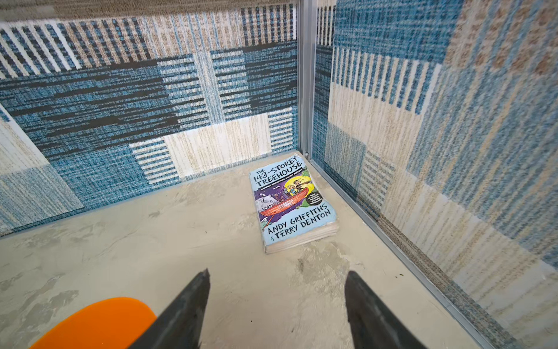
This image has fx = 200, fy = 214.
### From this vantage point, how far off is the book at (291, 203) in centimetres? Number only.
37.7

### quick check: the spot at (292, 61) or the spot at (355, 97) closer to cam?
spot at (355, 97)

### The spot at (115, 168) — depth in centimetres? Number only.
44.2

